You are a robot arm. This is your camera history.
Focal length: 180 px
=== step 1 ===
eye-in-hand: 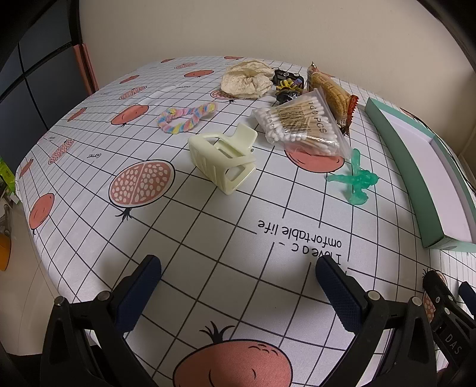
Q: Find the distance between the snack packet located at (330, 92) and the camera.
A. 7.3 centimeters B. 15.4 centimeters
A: B. 15.4 centimeters
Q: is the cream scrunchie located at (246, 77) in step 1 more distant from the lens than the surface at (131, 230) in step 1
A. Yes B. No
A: A. Yes
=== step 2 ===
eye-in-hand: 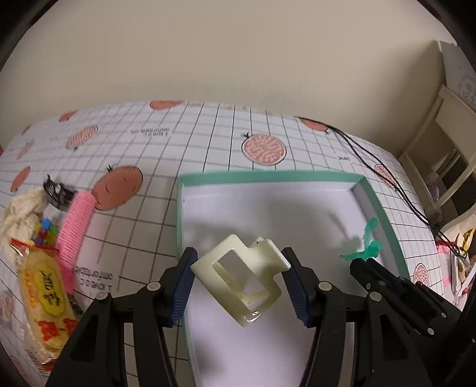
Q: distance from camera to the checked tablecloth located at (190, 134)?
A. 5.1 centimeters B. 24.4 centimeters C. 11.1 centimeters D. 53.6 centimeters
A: B. 24.4 centimeters
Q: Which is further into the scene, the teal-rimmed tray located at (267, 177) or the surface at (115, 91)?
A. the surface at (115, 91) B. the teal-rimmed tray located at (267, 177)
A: A. the surface at (115, 91)
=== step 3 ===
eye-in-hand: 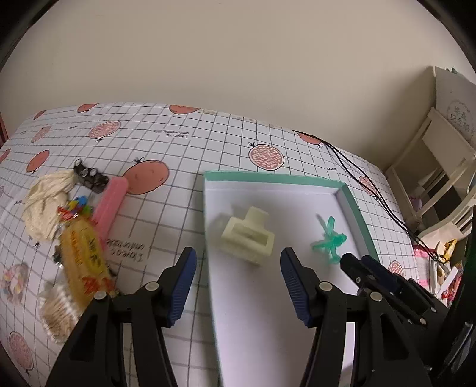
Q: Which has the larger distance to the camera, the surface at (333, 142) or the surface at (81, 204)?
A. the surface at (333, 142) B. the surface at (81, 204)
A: A. the surface at (333, 142)
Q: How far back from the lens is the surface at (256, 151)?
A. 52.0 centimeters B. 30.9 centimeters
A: B. 30.9 centimeters
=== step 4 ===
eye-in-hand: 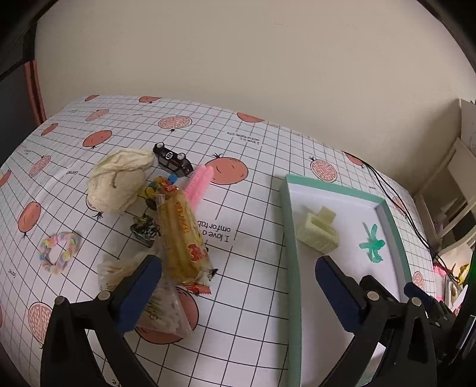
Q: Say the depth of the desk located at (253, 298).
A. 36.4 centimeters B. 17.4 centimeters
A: B. 17.4 centimeters
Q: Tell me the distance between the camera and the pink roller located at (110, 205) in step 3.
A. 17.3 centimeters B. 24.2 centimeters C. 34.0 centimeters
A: A. 17.3 centimeters
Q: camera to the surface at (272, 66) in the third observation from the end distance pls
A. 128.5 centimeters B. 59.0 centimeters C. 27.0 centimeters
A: C. 27.0 centimeters
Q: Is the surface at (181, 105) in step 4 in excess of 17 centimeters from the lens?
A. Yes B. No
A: A. Yes
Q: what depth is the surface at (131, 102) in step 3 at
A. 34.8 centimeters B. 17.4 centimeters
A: A. 34.8 centimeters
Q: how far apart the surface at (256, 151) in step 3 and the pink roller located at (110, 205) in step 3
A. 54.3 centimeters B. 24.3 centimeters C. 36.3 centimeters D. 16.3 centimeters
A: B. 24.3 centimeters
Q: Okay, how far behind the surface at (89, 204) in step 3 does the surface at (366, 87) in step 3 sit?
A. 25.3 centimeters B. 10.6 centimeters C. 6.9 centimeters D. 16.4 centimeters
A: B. 10.6 centimeters
